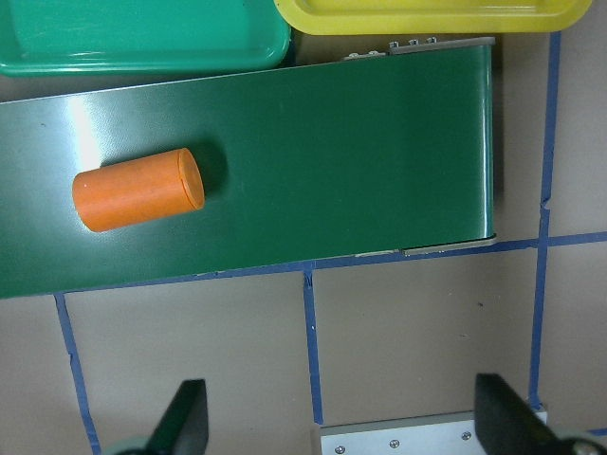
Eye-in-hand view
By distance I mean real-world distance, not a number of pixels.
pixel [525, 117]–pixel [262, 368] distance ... 35.7 cm
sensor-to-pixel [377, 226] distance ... 35.2 cm
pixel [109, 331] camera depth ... 44.3 cm
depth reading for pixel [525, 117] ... 40.6 cm
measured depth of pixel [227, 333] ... 45.0 cm
